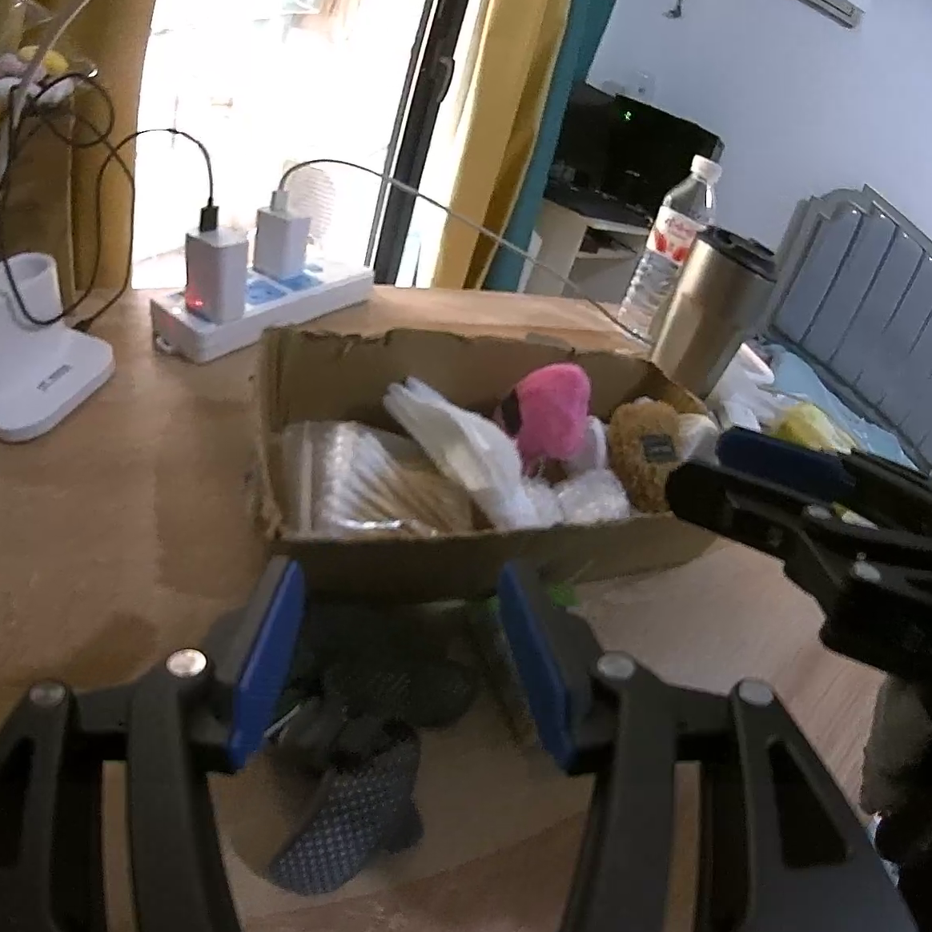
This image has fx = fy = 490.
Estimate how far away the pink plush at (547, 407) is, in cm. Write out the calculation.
Physical size ≈ 4.9 cm
Opposite edges: (527, 375), (576, 454)
Size in pixels = √((576 - 527)² + (454 - 375)²) = 93 px
Depth = focal length · physical size / size in pixels = 490 · 4.9 / 93 = 25.8 cm
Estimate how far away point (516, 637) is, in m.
0.100
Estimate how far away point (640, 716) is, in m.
0.062
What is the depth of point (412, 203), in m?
1.179
